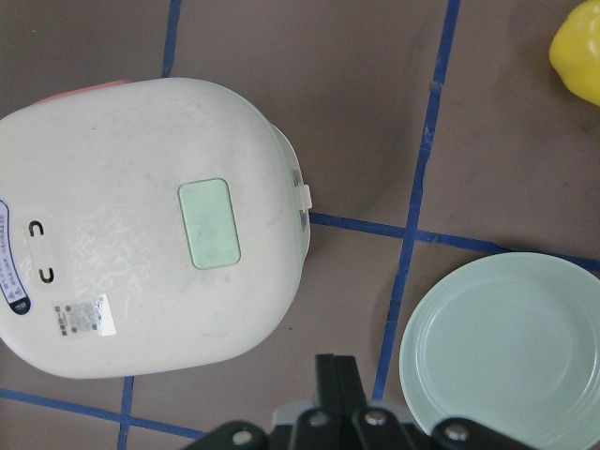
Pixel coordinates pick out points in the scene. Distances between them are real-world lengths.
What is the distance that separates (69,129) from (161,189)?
5.8cm

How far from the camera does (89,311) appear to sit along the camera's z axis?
235 mm

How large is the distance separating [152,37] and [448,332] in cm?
38.7

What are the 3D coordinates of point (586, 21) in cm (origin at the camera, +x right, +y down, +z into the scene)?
(21.5, -15.4, 32.8)

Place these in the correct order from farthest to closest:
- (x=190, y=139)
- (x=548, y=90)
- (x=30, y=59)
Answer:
1. (x=30, y=59)
2. (x=548, y=90)
3. (x=190, y=139)

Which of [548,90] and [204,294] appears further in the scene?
[548,90]

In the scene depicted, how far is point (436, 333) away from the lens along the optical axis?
1.309 ft

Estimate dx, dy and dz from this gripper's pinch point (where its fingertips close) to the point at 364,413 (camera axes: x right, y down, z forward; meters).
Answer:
(0.005, -0.009, -0.043)

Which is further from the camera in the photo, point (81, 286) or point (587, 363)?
point (587, 363)

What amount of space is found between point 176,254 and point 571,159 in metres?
0.346

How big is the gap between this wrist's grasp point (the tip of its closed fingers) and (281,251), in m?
0.088

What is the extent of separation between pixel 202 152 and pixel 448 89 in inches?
10.03

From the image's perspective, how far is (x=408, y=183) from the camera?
0.396 meters

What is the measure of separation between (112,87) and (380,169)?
0.784 feet

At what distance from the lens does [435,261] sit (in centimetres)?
40.3

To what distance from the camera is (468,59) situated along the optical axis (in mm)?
379

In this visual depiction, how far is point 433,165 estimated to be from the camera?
0.392 metres

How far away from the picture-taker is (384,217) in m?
0.402

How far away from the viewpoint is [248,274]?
228mm

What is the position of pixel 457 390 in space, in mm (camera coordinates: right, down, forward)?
(142, 159, 407)

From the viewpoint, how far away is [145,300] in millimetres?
231

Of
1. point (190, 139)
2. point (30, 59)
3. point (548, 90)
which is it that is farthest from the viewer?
point (30, 59)

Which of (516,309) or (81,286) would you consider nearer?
(81,286)

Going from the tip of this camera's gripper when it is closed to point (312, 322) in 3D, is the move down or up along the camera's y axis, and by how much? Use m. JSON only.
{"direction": "down", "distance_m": 0.038}

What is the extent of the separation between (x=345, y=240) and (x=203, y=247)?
0.669ft

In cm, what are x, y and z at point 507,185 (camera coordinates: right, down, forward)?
(18.1, -3.3, 38.9)

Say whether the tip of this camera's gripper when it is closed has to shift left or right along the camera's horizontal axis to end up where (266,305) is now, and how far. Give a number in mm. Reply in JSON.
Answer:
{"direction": "left", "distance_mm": 32}
